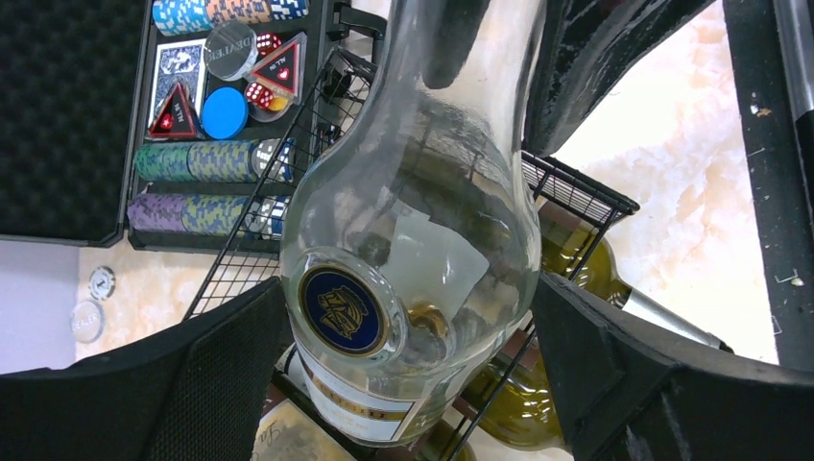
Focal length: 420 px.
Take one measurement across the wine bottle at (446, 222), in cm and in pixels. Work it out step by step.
Physical span ~ 7.5 cm
Endpoints: (286, 219), (537, 224)
Apparent span = sqrt((537 - 286)**2 + (224 - 219)**2) = 251 px
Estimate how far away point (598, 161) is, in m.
0.343
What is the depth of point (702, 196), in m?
0.319
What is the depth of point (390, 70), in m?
0.096
